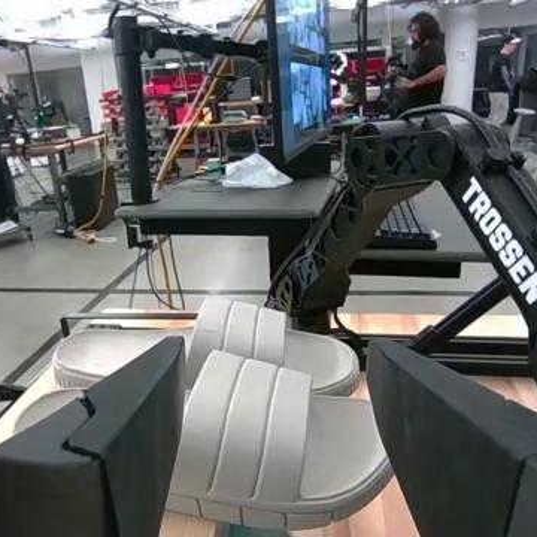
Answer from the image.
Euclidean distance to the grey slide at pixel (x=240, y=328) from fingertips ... 267 mm
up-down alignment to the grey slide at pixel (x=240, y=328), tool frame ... down 113 mm
